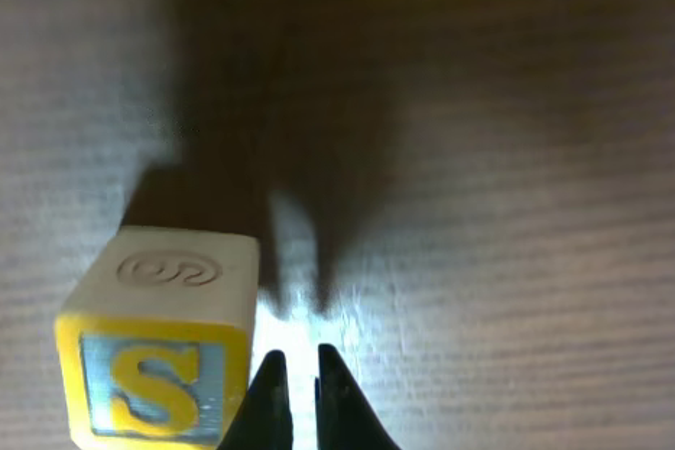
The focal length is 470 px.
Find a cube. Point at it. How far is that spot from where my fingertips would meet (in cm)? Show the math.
Where the fingertips would meet: at (286, 388), depth ≈ 9.5 cm
Cube: at (155, 319), depth ≈ 7.5 cm
Forward = object depth - fingertip depth = 7.5 - 9.5 = -2.0 cm
Right of the fingertips ≈ -2.1 cm
Down from the fingertips ≈ -1.8 cm
Straight-line distance = √(forward² + right² + down²) = √((-2.0)² + (-2.1)² + (-1.8)²) = 3.4 cm
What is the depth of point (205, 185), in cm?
9.4
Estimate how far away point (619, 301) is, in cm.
10.5
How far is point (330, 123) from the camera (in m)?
0.09
